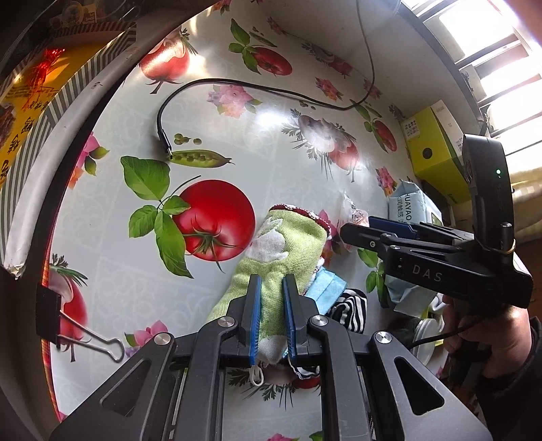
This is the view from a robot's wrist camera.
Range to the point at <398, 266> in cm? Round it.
12 cm
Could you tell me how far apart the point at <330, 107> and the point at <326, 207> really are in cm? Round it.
17 cm
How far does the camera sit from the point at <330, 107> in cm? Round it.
27 cm
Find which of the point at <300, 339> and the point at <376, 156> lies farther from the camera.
the point at <376, 156>
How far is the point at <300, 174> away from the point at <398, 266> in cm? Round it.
14 cm
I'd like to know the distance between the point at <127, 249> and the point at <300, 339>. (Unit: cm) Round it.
14 cm
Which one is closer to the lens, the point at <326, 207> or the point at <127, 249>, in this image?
the point at <127, 249>
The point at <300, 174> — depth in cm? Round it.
21 cm
